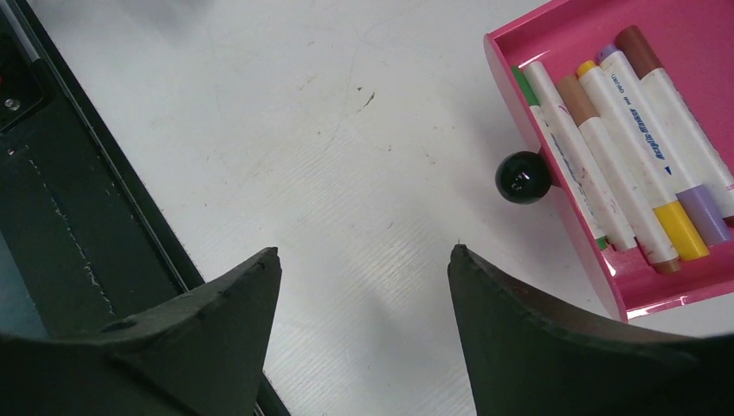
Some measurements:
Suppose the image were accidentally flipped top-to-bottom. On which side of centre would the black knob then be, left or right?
right
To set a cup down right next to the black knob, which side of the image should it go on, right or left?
right
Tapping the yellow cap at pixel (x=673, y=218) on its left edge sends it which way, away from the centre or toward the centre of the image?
away from the centre
